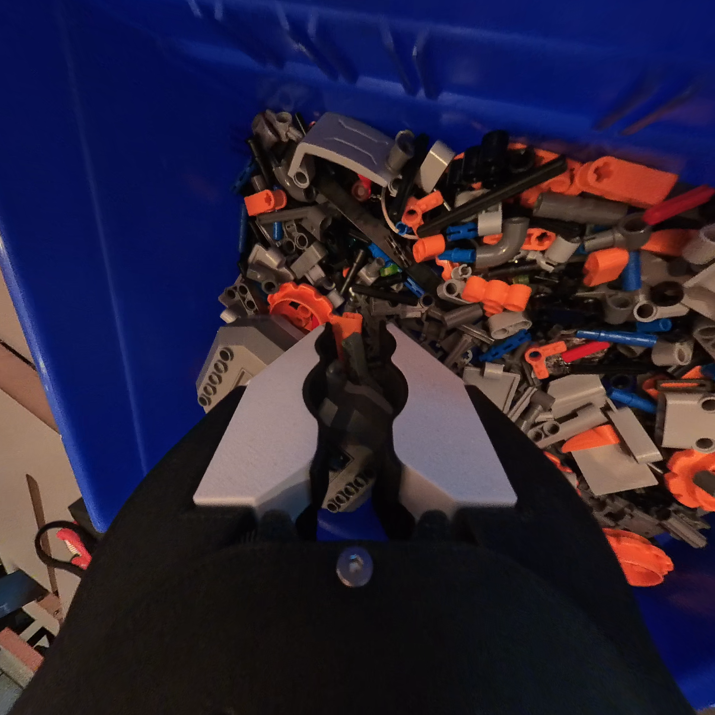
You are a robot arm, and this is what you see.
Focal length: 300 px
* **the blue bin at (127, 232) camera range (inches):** 4.3
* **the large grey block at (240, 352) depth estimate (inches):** 4.9
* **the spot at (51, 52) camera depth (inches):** 3.1
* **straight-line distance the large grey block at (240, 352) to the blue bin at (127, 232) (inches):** 2.3
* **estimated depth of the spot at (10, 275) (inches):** 3.5
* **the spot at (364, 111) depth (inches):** 3.9
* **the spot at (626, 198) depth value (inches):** 3.3
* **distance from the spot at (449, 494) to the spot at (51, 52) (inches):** 5.8
